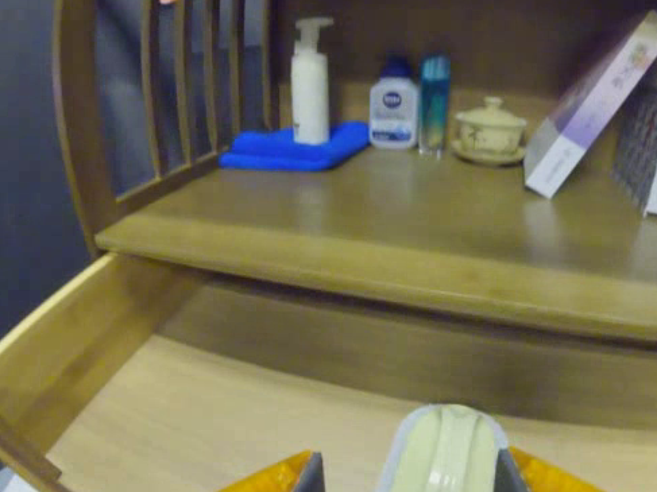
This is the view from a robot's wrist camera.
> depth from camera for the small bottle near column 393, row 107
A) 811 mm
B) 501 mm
B
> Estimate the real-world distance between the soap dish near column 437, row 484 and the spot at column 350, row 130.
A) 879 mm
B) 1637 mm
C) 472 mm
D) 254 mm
C
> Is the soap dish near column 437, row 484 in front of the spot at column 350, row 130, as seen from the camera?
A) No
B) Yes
B
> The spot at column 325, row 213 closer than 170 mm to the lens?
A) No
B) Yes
A
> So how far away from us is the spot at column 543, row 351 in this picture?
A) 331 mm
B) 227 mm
A
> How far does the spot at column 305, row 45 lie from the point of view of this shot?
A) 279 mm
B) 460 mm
B
